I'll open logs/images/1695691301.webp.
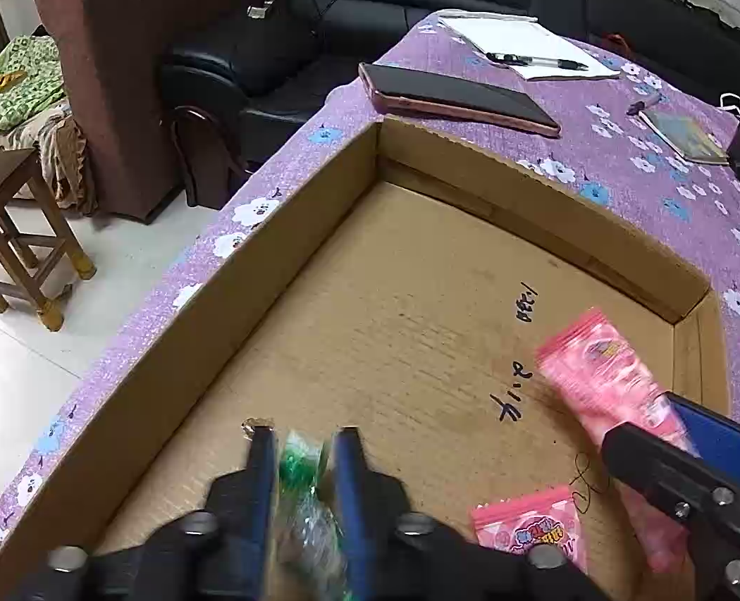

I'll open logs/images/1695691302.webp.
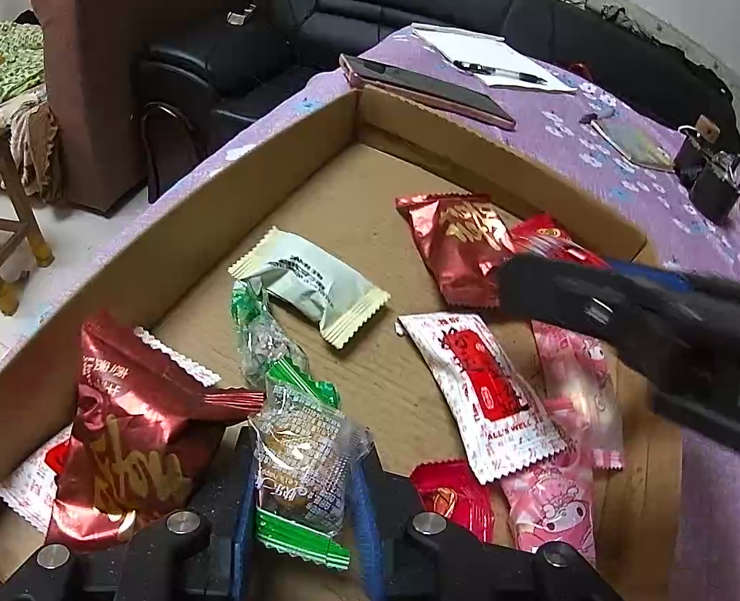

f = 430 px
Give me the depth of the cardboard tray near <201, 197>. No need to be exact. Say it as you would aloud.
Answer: Six inches.
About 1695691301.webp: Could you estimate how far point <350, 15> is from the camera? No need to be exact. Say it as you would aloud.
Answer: Forty-six inches.
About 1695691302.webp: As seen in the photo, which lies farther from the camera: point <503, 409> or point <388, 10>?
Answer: Point <388, 10>.
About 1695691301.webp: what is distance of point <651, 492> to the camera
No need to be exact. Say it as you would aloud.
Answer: Four inches.
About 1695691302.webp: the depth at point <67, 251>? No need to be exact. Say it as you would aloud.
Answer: Forty-four inches.
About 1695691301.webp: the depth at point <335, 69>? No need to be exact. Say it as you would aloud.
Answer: Forty-seven inches.
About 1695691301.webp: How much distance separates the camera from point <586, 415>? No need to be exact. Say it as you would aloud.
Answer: Five inches.
